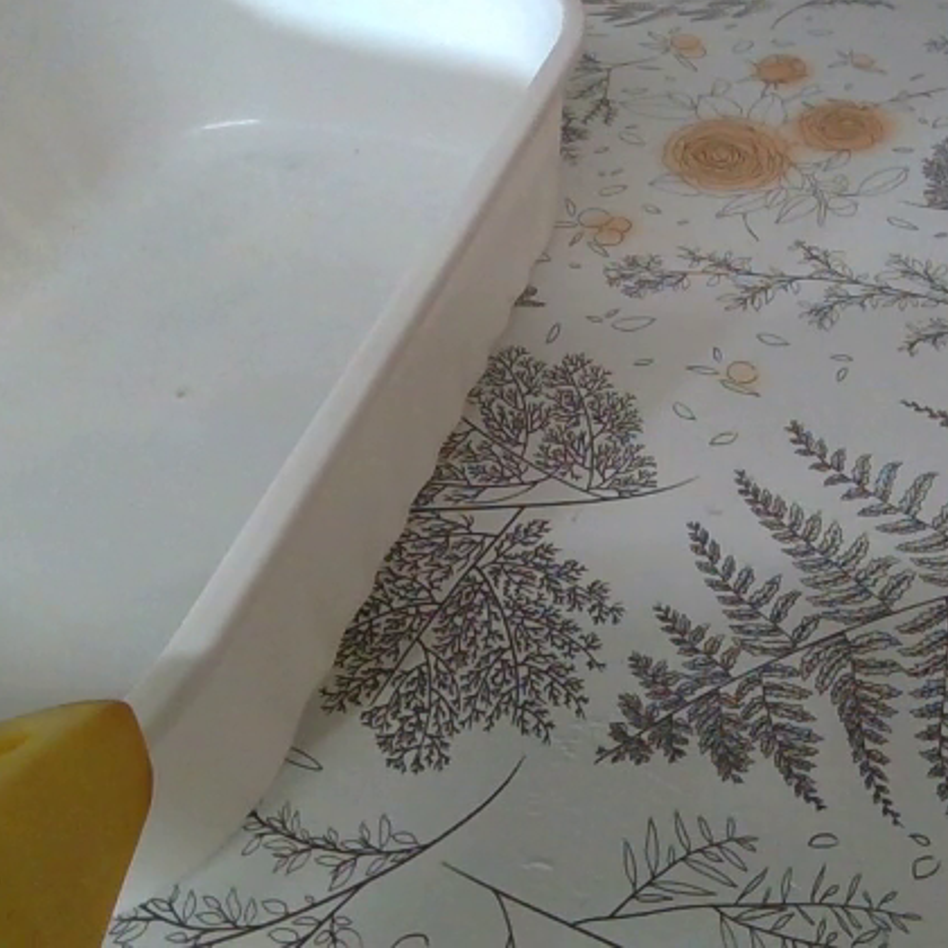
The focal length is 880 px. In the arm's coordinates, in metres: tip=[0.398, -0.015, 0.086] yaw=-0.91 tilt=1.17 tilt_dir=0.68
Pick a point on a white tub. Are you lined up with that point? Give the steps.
White tub: at (202, 186)
Going straight down, the gripper lands at: (599, 905)
Offset right in the image ≈ -0.117 m
Offset up in the image ≈ 0.198 m
Image right, in the arm's axes = (cos(yaw), sin(yaw)) = (cos(-0.91), sin(-0.91)) = (0.614, -0.790)
Image up, in the arm's axes = (-sin(yaw), cos(yaw)) = (0.790, 0.614)
Move = offset right * image right + offset up * image up = -0.117 * (0.614, -0.790) + 0.198 * (0.790, 0.614) = (0.085, 0.214) m
Goal = tip + move = (0.398, -0.015) + (0.085, 0.214) = (0.483, 0.199) m
Distance to move = sqrt(0.085^2 + 0.214^2) = 0.230 m
Lined up (within 0.02 m)? 0.230 >= 0.02, so no
